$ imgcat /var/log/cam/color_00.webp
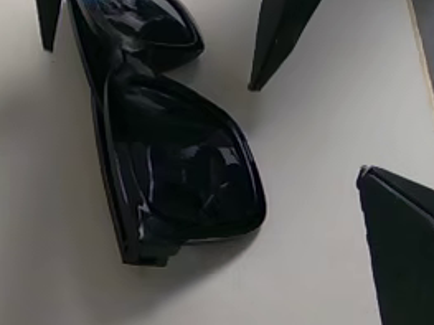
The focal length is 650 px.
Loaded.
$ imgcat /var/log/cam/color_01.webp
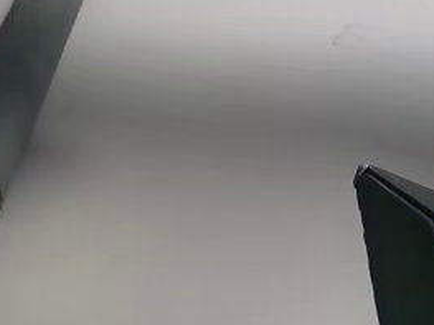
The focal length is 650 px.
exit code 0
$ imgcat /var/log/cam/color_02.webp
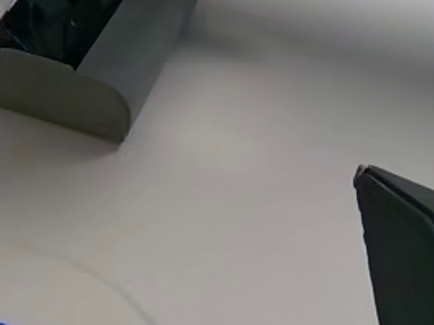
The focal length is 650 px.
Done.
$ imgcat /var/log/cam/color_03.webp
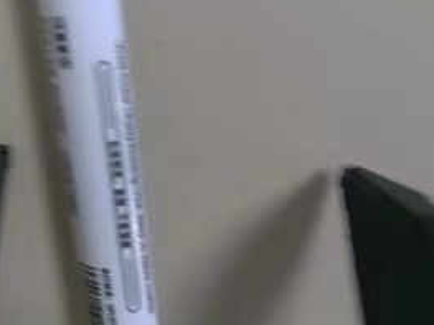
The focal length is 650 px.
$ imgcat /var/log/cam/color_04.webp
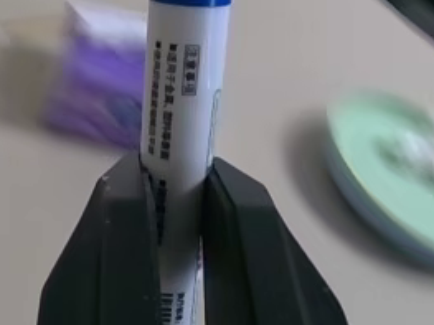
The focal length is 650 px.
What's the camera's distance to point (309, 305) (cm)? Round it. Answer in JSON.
{"estimate_cm": 9}
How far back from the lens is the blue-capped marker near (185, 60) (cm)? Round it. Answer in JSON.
{"estimate_cm": 11}
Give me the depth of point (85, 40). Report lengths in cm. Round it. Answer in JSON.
{"estimate_cm": 45}
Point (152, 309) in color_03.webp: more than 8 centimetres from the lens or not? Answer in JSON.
{"estimate": true}
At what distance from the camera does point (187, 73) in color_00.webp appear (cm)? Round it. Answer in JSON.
{"estimate_cm": 26}
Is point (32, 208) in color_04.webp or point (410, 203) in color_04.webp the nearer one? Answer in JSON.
{"estimate": "point (32, 208) in color_04.webp"}
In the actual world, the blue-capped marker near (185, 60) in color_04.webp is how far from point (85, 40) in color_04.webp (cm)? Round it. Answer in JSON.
{"estimate_cm": 35}
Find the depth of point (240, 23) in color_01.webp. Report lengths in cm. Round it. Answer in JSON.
{"estimate_cm": 30}
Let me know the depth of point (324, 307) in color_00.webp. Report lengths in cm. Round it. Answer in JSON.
{"estimate_cm": 20}
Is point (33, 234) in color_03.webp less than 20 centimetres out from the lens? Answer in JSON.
{"estimate": true}
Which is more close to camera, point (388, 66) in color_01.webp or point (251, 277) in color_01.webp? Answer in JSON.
{"estimate": "point (251, 277) in color_01.webp"}
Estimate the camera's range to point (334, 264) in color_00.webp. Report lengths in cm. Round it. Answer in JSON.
{"estimate_cm": 21}
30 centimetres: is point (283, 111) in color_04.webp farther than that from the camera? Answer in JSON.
{"estimate": true}
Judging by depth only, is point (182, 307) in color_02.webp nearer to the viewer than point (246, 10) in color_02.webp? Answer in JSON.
{"estimate": true}
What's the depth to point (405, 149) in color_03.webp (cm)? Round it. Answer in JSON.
{"estimate_cm": 14}
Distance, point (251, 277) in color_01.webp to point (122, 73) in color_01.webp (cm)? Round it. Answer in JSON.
{"estimate_cm": 10}
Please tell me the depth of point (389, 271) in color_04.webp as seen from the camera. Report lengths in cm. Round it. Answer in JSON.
{"estimate_cm": 50}
